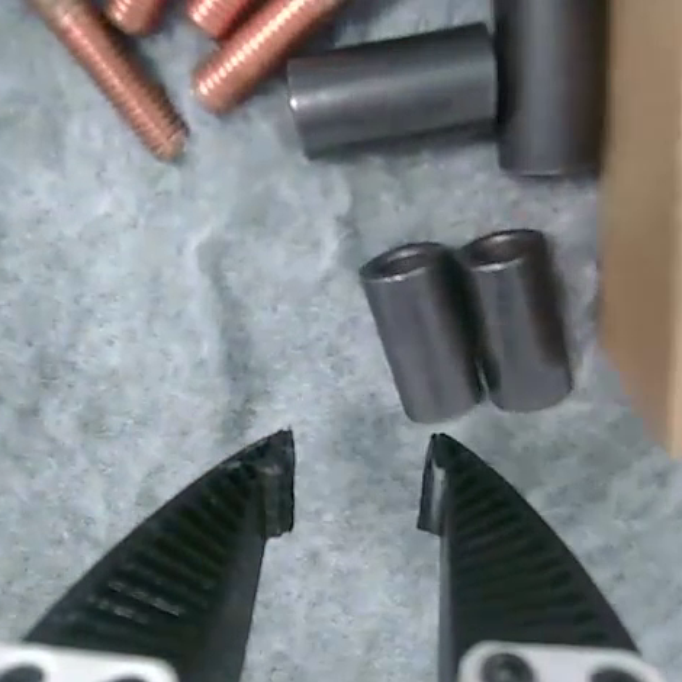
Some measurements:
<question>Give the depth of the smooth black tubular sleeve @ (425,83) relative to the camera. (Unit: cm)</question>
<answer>around 10.9 centimetres</answer>
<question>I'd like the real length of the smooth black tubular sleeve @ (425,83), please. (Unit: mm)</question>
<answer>around 34 millimetres</answer>
